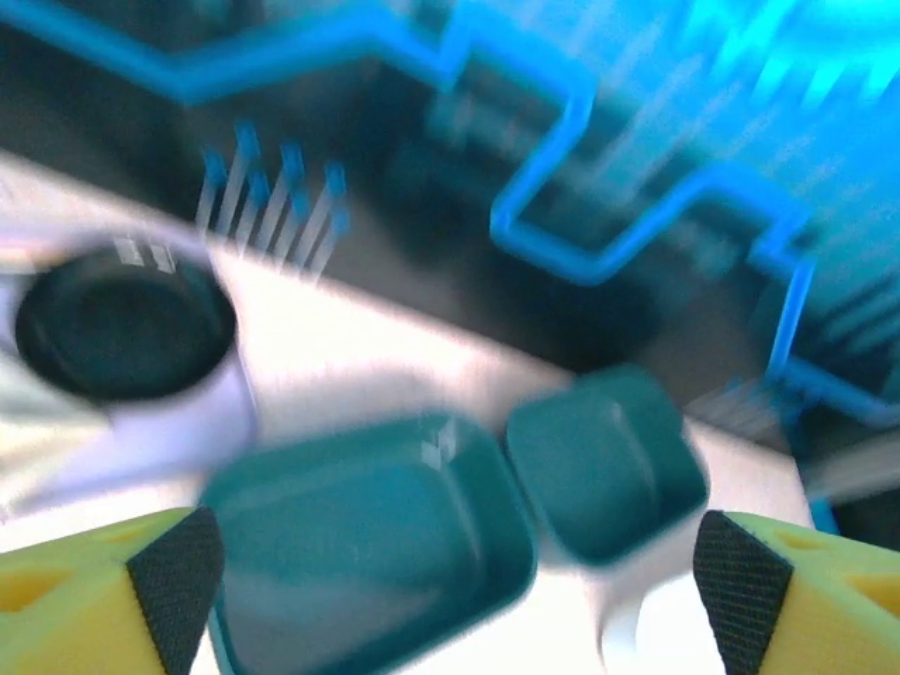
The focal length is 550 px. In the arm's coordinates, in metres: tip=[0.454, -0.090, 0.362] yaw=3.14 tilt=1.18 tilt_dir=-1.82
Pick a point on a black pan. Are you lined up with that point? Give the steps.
Black pan: at (124, 324)
Where the gripper would land if lowered straight down: below the image
Offset right in the image ~ -0.104 m
Offset up in the image ~ 0.225 m
Image right, in the arm's axes = (cos(yaw), sin(yaw)) = (cos(3.14), sin(3.14)) = (-1.000, 0.002)
Image up, in the arm's axes = (-sin(yaw), cos(yaw)) = (-0.002, -1.000)
Move = offset right * image right + offset up * image up = -0.104 * (-1.000, 0.002) + 0.225 * (-0.002, -1.000) = (0.104, -0.225) m
New position = tip + move = (0.454, -0.090) + (0.104, -0.225) = (0.558, -0.315) m
Distance to move = sqrt(0.104**2 + (-0.225)**2) = 0.248 m
Lined up (within 0.02 m)? 0.248 >= 0.02, so no
